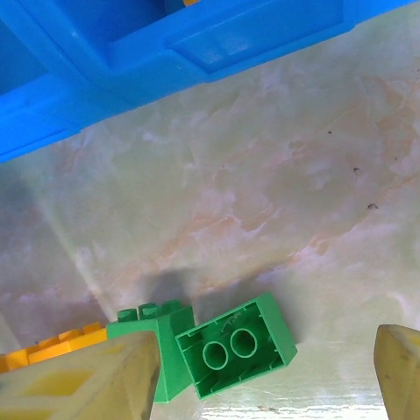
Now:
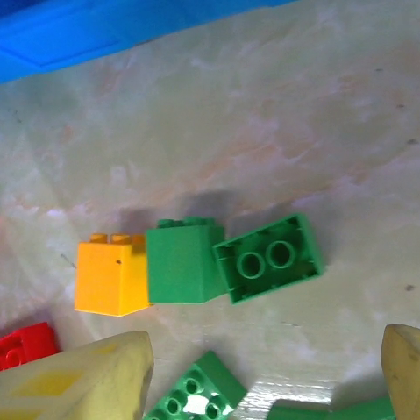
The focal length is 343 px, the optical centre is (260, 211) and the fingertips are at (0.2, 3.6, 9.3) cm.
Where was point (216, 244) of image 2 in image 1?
[178, 334]
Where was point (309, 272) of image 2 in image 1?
[275, 362]
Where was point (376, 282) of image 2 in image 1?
[352, 359]
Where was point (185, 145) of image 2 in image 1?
[145, 221]
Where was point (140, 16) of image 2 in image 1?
[79, 107]
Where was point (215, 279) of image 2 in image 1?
[180, 371]
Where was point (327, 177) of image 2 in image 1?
[289, 249]
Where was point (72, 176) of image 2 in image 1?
[40, 259]
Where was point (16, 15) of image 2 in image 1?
out of view
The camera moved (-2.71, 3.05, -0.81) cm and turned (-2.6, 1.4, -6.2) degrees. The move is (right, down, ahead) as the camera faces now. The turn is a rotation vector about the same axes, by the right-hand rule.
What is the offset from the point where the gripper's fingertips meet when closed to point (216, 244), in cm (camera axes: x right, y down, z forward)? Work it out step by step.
Match in image 1: (178, 334)
Lens distortion: small
Corrected for the turn = (178, 334) rotated by (2.6, -1.4, 6.2) degrees = (158, 308)
Disparity in y = 308 − 244 = 64 px
Pixels from centre = 308 − 211 = 97 px
Depth = (focal length × move down − pixels from centre × move ahead) ÷ disparity = (343 × 3.05 − 97 × (-0.81)) ÷ 64 = (1046.15 − (-78.57)) ÷ 64 = 1124.72 ÷ 64 = 17.6 cm
Right of the camera = (x − centre x) × depth ÷ focal length = (216 − 260) × 17.6 ÷ 343 = -2.3 cm
Down from the camera = (y − centre y) × depth ÷ focal length = (244 − 211) × 17.6 ÷ 343 = 1.7 cm
Offset = (right, down, depth) − fingertips = (-2.3, 1.7, 17.6) − (0.2, 3.6, 9.3) = (-2.5, -1.9, 8.3) cm
Between the fingers? no
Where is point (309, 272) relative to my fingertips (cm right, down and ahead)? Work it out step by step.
Match in image 1: (275, 362)
Lens distortion: small
Corrected for the turn = (275, 362) rotated by (2.6, -1.4, 6.2) degrees = (251, 344)
Disparity in y = 344 − 272 = 72 px
Pixels from centre = 344 − 211 = 133 px
Depth = (focal length × move down − pixels from centre × move ahead) ÷ disparity = (343 × 3.05 − 133 × (-0.81)) ÷ 72 = (1046.15 − (-107.73)) ÷ 72 = 1153.88 ÷ 72 = 16.0 cm
Right of the camera = (x − centre x) × depth ÷ focal length = (309 − 260) × 16.0 ÷ 343 = 2.3 cm
Down from the camera = (y − centre y) × depth ÷ focal length = (272 − 211) × 16.0 ÷ 343 = 2.8 cm
Offset = (right, down, depth) − fingertips = (2.3, 2.8, 16.0) − (0.2, 3.6, 9.3) = (2.1, -0.8, 6.7) cm
Between the fingers? no
